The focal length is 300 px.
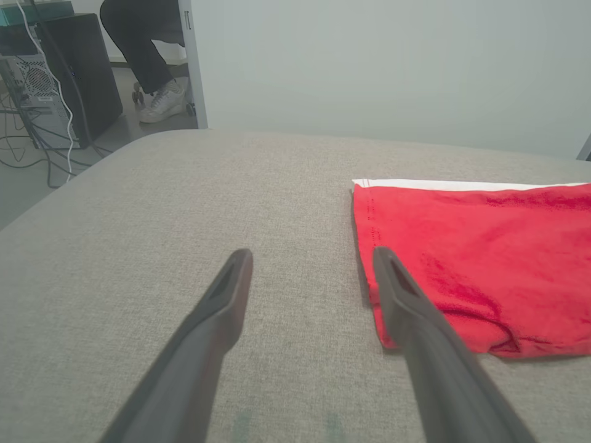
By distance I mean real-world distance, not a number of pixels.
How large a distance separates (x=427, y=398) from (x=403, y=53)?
71.1 cm

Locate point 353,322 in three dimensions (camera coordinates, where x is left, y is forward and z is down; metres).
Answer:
(-0.037, 0.196, 0.065)

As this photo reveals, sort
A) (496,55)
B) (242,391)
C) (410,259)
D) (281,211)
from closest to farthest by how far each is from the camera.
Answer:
(242,391)
(410,259)
(281,211)
(496,55)

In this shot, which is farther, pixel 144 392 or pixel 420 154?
pixel 420 154

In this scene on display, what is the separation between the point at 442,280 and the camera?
0.206 meters

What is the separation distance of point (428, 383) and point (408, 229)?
0.199 meters

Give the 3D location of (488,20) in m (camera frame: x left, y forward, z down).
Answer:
(-0.381, 0.554, -0.399)

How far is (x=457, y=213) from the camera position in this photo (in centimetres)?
26.2

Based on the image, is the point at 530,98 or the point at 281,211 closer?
the point at 281,211

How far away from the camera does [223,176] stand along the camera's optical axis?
0.345 meters

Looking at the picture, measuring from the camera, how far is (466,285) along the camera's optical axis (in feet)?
0.651

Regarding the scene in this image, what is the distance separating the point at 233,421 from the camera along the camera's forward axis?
161 mm

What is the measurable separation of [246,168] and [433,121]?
21.24 inches

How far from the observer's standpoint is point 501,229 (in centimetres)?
24.4

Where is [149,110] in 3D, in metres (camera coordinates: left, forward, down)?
(0.733, 1.555, -0.559)

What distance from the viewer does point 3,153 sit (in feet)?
4.112

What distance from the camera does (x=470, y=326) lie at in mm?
179

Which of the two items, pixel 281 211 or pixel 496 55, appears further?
pixel 496 55

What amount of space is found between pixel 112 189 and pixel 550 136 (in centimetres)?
88.5

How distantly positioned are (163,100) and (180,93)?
0.092 meters

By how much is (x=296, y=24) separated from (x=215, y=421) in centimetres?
69.0

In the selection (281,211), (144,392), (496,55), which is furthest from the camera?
(496,55)

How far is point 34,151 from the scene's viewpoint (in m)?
1.253
